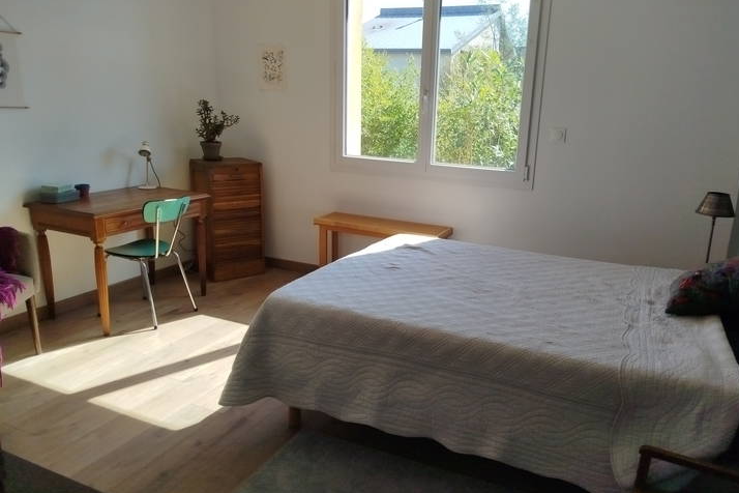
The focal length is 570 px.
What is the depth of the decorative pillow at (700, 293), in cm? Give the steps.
Edge pixels: (669, 290), (726, 290)
Physical span ~ 27.3 cm
Span in the image = 726 - 669 = 57 px
Distance from the camera = focal length * physical span / span in the image = 570 * 27.3 / 57 = 273.0 cm
